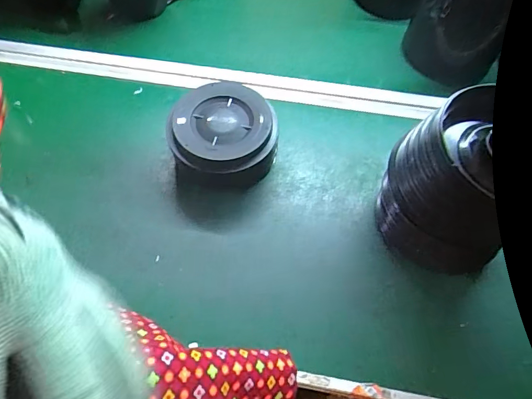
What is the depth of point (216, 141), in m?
0.441
